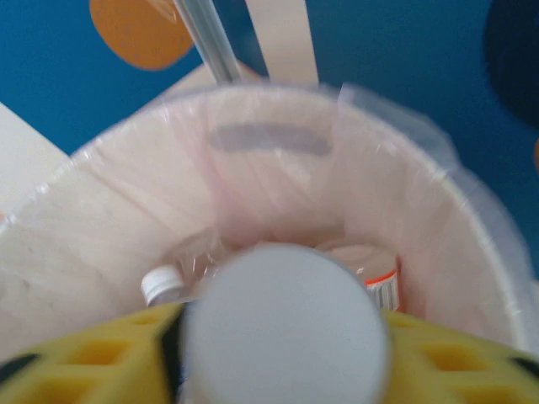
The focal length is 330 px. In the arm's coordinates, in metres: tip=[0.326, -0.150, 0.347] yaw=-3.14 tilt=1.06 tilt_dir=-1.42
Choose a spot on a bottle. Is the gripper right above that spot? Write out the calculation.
Bottle: pixel (285, 320)
Where the gripper would land: (272, 320)
Error right in the image ≈ 0.010 m
Error up in the image ≈ -0.007 m
Image right, in the arm's axes = (cos(yaw), sin(yaw)) = (cos(-3.14), sin(-3.14)) = (-1.000, -0.002)
Image up, in the arm's axes = (-sin(yaw), cos(yaw)) = (0.002, -1.000)
Move = error right * image right + error up * image up = 0.010 * (-1.000, -0.002) + (-0.007) * (0.002, -1.000) = (-0.010, 0.007) m
Target = tip + move = (0.326, -0.150) + (-0.010, 0.007) = (0.316, -0.143) m
Distance to move = sqrt((-0.010)^2 + 0.007^2) = 0.012 m
Lined up (within 0.02 m)? 0.012 < 0.02, so yes
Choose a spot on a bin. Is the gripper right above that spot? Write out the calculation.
Bin: pixel (269, 194)
Where the gripper would land: (272, 320)
Error right in the image ≈ -0.036 m
Error up in the image ≈ 0.134 m
Image right, in the arm's axes = (cos(yaw), sin(yaw)) = (cos(-3.14), sin(-3.14)) = (-1.000, -0.002)
Image up, in the arm's axes = (-sin(yaw), cos(yaw)) = (0.002, -1.000)
Move = error right * image right + error up * image up = -0.036 * (-1.000, -0.002) + 0.134 * (0.002, -1.000) = (0.036, -0.134) m
Target = tip + move = (0.326, -0.150) + (0.036, -0.134) = (0.362, -0.284) m
Distance to move = sqrt(0.036^2 + (-0.134)^2) = 0.139 m
Lined up (within 0.02 m)? 0.139 >= 0.02, so no
